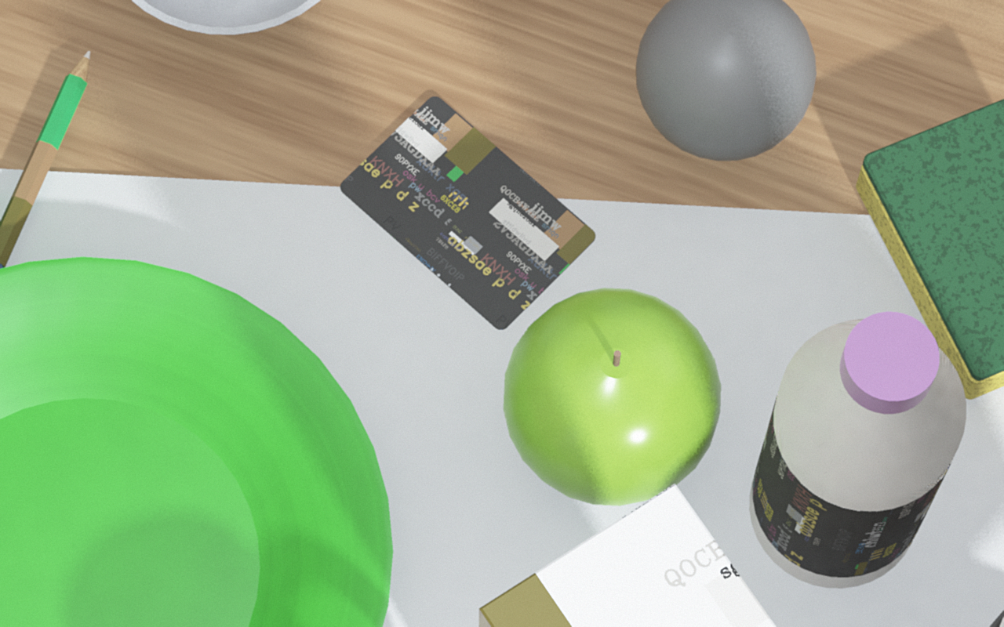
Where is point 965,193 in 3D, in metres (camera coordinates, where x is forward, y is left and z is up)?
(1.111, -0.172, 0.044)

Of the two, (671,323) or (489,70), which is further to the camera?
(489,70)

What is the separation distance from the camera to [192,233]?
3.718 ft

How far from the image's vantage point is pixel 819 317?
112.3cm

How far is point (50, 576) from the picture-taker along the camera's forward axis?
1082 mm

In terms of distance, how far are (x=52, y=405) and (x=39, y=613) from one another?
0.079 m

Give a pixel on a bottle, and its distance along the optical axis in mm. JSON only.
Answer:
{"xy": [856, 450], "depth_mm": 969}

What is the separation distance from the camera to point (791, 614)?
1.083 metres

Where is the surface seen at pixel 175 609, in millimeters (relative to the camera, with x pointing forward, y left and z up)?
(1078, 117, -106)

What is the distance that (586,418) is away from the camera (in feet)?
3.405

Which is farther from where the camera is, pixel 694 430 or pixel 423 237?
pixel 423 237

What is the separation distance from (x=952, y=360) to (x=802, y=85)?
11.6 cm

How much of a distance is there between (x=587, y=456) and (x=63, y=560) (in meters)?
0.197

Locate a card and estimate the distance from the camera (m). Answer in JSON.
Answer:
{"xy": [467, 212], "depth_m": 1.136}

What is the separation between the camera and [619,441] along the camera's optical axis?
40.87 inches

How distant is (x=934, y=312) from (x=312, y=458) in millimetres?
235

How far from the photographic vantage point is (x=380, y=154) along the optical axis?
1144mm

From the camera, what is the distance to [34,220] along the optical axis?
1.135 meters
